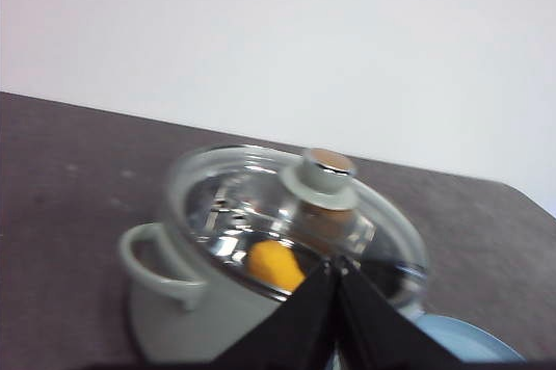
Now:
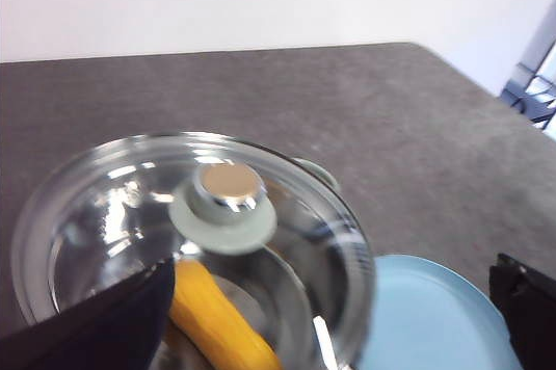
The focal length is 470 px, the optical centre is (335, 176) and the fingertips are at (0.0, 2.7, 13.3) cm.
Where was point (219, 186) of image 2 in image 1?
[322, 158]
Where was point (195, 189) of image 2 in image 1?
[303, 163]
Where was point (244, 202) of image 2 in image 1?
[339, 172]
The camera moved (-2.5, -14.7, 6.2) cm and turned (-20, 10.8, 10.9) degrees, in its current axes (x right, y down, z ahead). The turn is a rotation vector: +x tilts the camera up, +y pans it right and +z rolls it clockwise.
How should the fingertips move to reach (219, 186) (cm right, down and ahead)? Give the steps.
Match in image 1: (322, 158)
Lens distortion: small
With the camera's turn undone = (322, 158) rotated by (20, -10.8, -10.9) degrees = (206, -6)
Disparity in y = -6 − 186 = -192 px
Pixels from centre = -6 − 176 = -182 px
Depth = (focal length × move down − pixels from centre × move ahead) ÷ disparity = (470 × (-14.7) − (-182) × 6.2) ÷ (-192) = (-6909 − (-1128.4)) ÷ (-192) = -5780.6 ÷ (-192) = 30.1 cm
Right of the camera = (x − centre x) × depth ÷ focal length = (219 − 335) × 30.1 ÷ 470 = -7.4 cm
Down from the camera = (y − centre y) × depth ÷ focal length = (186 − 176) × 30.1 ÷ 470 = 0.6 cm
Offset = (right, down, depth) − fingertips = (-7.4, 0.6, 30.1) − (0.0, 2.7, 13.3) = (-7.4, -2.1, 16.8) cm
Would the fingertips close on that exact spot? no
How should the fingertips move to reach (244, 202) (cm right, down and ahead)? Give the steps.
Match in image 1: (339, 172)
Lens distortion: small
With the camera's turn undone = (339, 172) rotated by (20, -10.8, -10.9) degrees = (229, 8)
Disparity in y = 8 − 202 = -194 px
Pixels from centre = 8 − 176 = -168 px
Depth = (focal length × move down − pixels from centre × move ahead) ÷ disparity = (470 × (-14.7) − (-168) × 6.2) ÷ (-194) = (-6909 − (-1041.6)) ÷ (-194) = -5867.4 ÷ (-194) = 30.2 cm
Right of the camera = (x − centre x) × depth ÷ focal length = (244 − 335) × 30.2 ÷ 470 = -5.8 cm
Down from the camera = (y − centre y) × depth ÷ focal length = (202 − 176) × 30.2 ÷ 470 = 1.7 cm
Offset = (right, down, depth) − fingertips = (-5.8, 1.7, 30.2) − (0.0, 2.7, 13.3) = (-5.8, -1.0, 16.9) cm
Would the fingertips close on that exact spot? no
